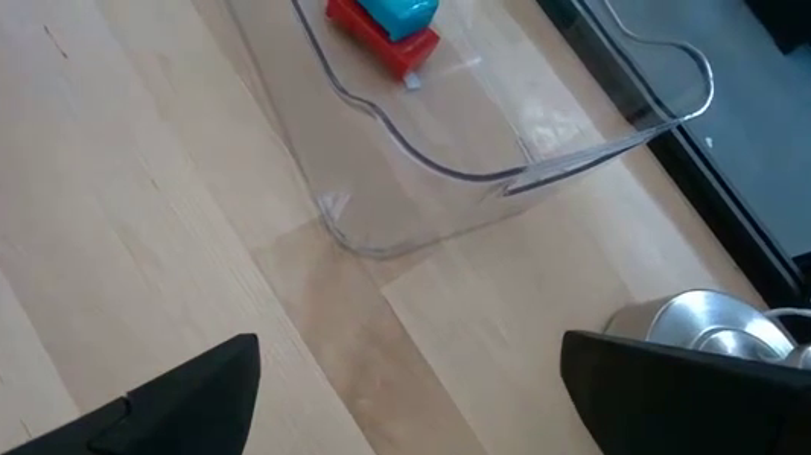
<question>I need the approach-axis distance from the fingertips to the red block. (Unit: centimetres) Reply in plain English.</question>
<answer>The forward distance from the fingertips along the gripper's pointing direction to the red block is 21.6 cm.</answer>
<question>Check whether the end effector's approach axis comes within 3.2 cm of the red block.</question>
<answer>no</answer>
